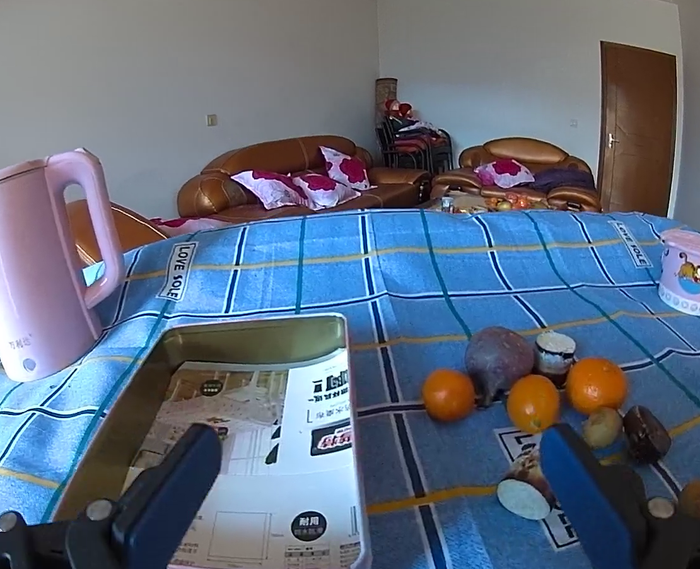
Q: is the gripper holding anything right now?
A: No, the jaws are open with nothing gripped between them.
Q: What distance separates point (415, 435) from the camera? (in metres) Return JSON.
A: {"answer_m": 0.225}
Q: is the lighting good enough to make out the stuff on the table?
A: Yes, the scene is bright enough and the tabletop items are easy to make out.
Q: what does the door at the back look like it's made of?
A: Brown wood
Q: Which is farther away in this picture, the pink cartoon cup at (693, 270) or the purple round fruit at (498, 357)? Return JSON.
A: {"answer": "pink cartoon cup"}
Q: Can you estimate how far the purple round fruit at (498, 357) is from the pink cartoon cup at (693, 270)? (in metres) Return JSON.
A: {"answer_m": 0.311}
